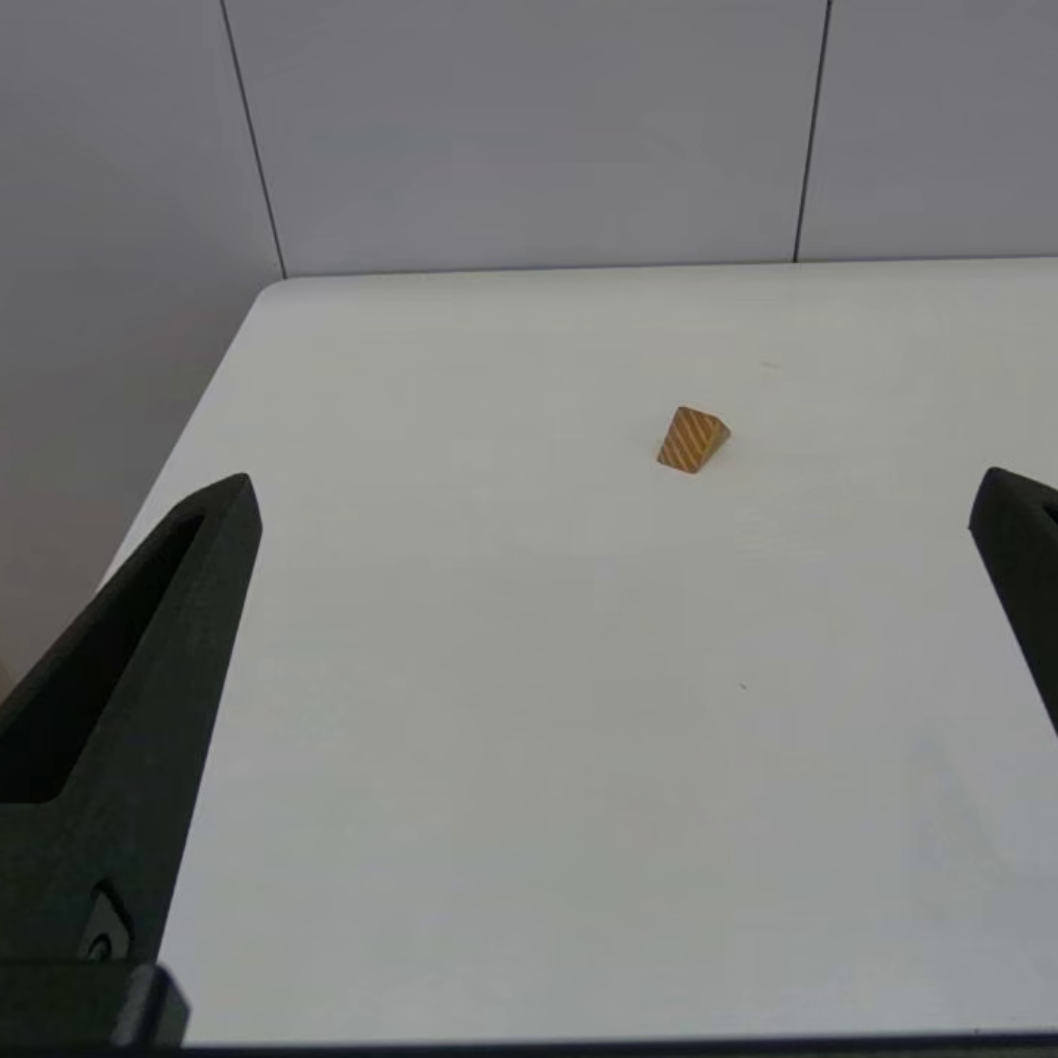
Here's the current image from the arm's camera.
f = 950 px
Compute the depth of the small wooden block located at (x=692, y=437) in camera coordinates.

Around 539 mm

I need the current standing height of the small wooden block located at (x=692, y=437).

Around 17 mm

